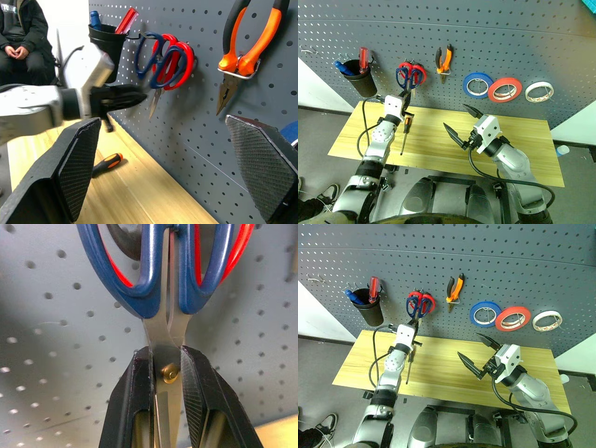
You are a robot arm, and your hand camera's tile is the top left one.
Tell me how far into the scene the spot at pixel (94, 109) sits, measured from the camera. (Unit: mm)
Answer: 288
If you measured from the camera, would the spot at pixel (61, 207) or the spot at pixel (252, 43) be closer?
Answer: spot at pixel (61, 207)
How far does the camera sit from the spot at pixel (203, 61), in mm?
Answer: 297
